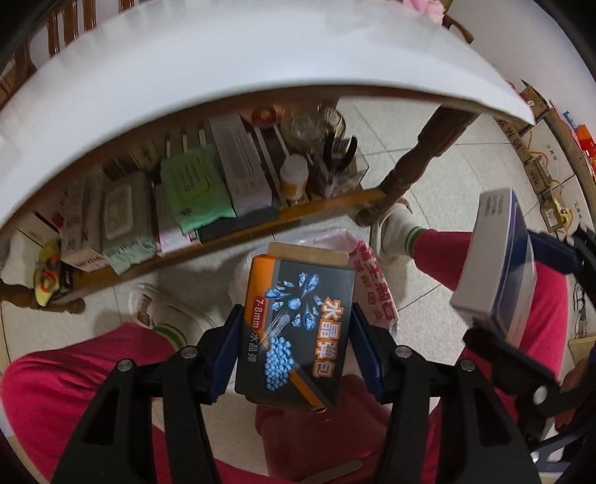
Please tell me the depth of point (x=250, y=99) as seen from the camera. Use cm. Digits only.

7.8

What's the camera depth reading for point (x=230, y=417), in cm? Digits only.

45.4

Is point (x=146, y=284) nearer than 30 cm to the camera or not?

no

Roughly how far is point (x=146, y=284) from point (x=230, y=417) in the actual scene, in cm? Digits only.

41.2

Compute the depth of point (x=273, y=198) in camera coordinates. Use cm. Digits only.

41.0

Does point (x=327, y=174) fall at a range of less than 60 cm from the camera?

yes

